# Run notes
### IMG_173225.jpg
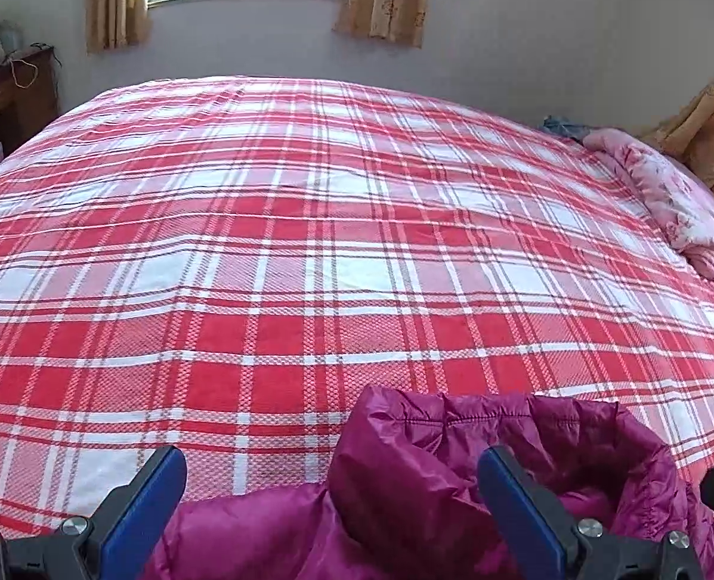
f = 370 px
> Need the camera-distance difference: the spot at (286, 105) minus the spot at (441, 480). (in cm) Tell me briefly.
The spot at (286, 105) is 52.0 cm farther back.
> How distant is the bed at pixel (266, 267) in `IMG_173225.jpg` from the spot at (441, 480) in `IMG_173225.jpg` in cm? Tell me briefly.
It's about 21.6 cm.
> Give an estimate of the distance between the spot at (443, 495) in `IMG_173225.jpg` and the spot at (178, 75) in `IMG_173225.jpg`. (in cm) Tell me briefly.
About 197.1 cm.
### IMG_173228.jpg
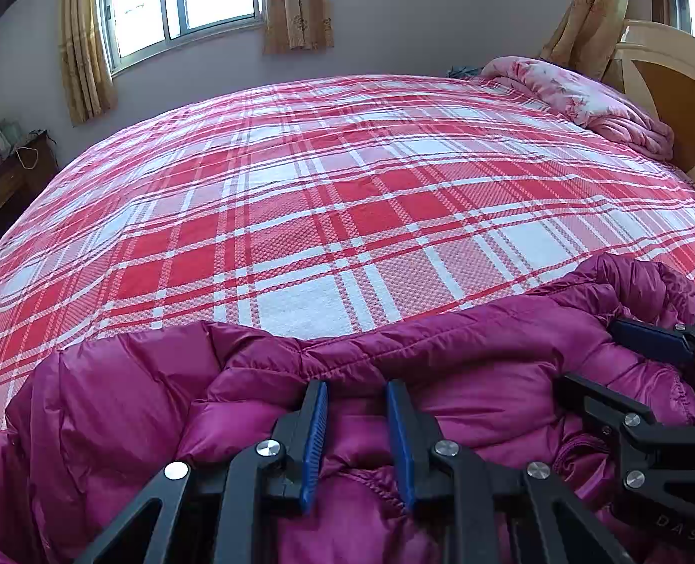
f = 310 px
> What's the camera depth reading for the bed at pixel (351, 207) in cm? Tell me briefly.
Depth: 21.8 cm.
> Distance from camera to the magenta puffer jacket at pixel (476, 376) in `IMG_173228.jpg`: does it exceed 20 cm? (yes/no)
no
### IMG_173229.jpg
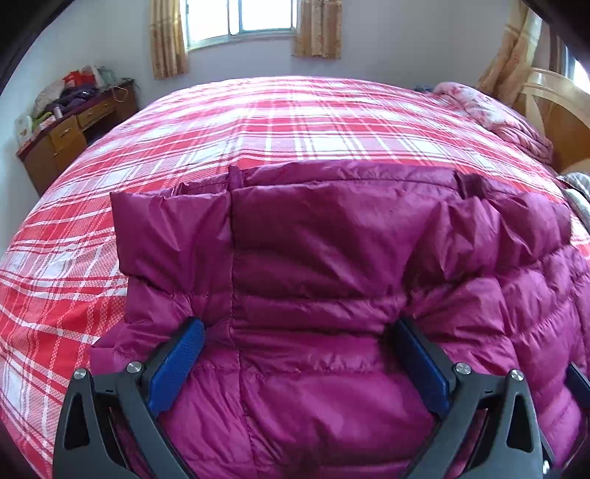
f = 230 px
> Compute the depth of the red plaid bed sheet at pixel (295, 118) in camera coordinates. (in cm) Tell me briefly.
Somewhere near 28.6 cm.
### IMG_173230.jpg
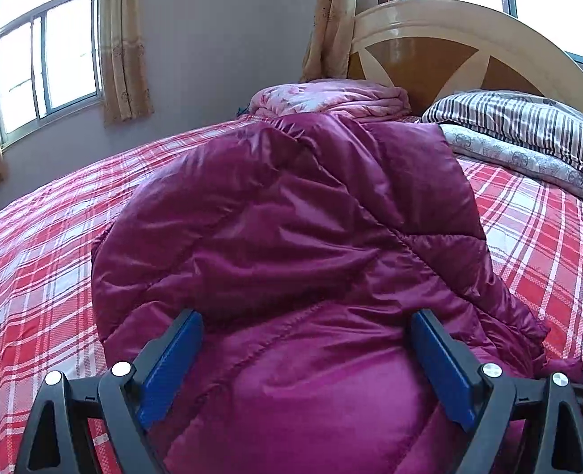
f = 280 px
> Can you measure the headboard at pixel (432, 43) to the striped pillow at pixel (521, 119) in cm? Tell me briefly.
About 55.3 cm, straight-line.
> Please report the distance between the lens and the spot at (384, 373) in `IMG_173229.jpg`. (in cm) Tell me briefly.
Depth: 8.7 cm.
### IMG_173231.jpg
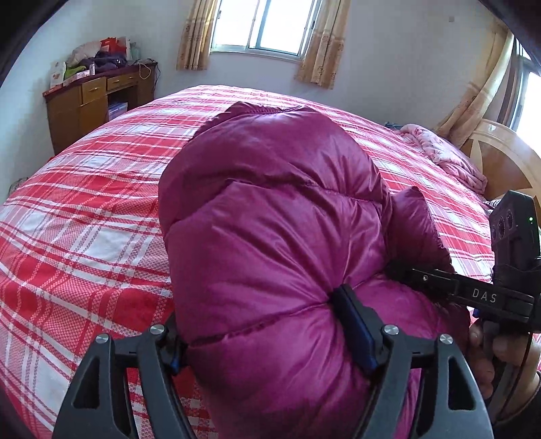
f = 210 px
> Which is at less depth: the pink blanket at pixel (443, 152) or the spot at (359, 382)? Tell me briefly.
Looks like the spot at (359, 382).
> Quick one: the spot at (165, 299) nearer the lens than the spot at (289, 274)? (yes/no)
no
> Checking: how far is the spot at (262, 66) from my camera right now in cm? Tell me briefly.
About 146.9 cm from the camera.
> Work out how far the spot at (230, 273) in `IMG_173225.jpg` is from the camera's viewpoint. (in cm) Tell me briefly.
The camera is 27.6 cm from the spot at (230, 273) in `IMG_173225.jpg`.
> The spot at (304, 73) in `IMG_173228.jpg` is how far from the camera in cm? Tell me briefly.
Somewhere near 143.9 cm.
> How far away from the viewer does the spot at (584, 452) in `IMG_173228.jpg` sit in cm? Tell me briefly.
8.4 cm.
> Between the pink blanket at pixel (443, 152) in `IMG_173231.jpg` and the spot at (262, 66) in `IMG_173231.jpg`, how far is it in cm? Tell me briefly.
Close to 164.9 cm.
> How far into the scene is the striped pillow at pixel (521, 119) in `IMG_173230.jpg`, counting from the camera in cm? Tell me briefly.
Its depth is about 47.7 cm.
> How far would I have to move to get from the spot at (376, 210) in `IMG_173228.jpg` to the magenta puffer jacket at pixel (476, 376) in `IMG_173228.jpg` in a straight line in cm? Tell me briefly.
~13.8 cm
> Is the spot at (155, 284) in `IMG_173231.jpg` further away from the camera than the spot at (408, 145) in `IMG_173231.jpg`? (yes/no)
no
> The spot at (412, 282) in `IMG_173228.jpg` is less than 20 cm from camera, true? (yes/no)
yes
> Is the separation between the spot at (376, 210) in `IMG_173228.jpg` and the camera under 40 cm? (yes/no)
yes
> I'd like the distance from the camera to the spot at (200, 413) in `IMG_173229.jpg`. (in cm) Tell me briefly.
The camera is 7.3 cm from the spot at (200, 413) in `IMG_173229.jpg`.
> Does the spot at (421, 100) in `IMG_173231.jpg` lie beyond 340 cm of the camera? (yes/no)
no
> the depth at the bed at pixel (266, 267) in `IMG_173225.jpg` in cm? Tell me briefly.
The depth is 28.8 cm.
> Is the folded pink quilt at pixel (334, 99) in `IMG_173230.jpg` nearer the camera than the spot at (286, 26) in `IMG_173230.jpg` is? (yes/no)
yes
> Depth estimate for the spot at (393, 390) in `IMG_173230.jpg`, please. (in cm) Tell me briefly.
9.1 cm from the camera.
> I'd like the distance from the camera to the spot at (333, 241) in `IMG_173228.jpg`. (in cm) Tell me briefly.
The camera is 19.1 cm from the spot at (333, 241) in `IMG_173228.jpg`.
